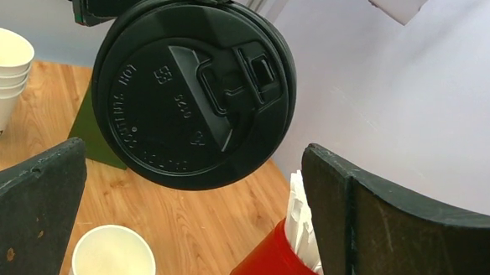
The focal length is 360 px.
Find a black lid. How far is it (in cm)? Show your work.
Location: (195, 73)
Edge pixels: (93, 82), (293, 107)
Size in the image = sqrt((293 - 93)^2 + (107 - 82)^2) = 202 px
Real size ≈ 8.3 cm
Depth = focal length * real size / size in the image = 360 * 8.3 / 202 = 14.8 cm
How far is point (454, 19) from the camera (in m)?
0.612
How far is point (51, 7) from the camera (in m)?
0.747
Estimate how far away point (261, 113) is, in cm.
14.3
